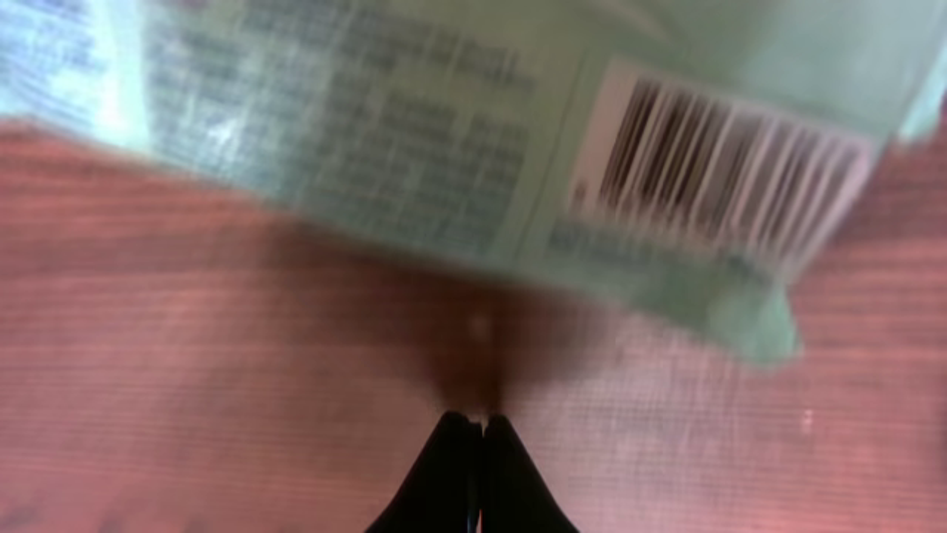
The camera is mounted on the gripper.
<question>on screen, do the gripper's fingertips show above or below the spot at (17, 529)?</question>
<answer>Above</answer>
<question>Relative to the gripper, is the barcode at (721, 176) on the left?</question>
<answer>No</answer>
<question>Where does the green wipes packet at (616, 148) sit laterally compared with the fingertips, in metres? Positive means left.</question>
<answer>-0.021</answer>
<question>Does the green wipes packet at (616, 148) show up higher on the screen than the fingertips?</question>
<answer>Yes</answer>
